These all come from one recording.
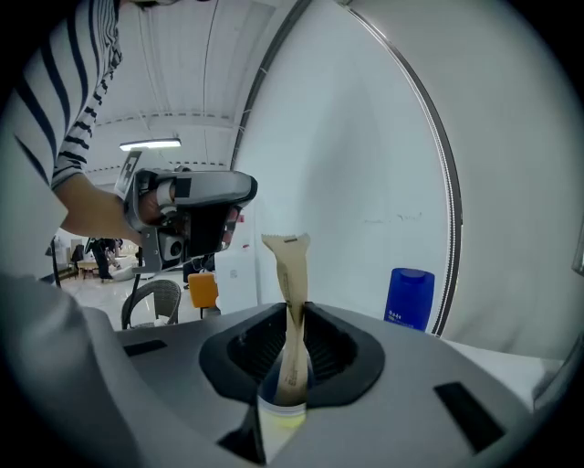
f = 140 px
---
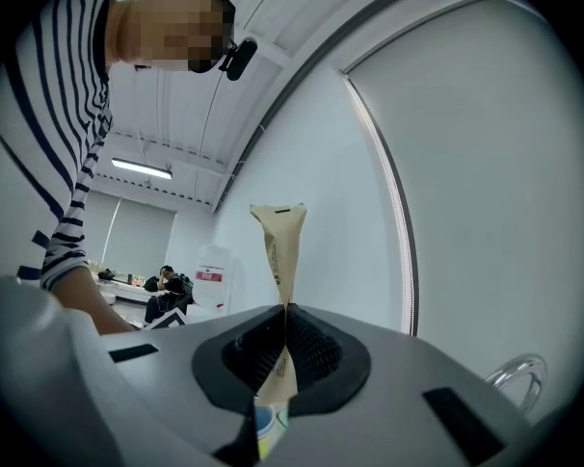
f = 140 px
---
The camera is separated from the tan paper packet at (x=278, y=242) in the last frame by 11 cm.
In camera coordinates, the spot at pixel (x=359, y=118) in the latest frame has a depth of 42 cm.
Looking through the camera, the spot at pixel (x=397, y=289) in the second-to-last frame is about 13 cm away.
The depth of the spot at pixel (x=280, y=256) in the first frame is 11 cm.
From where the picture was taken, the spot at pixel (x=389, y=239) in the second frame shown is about 27 cm away.
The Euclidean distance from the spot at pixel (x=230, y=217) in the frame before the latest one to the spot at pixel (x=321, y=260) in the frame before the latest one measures 30 cm.
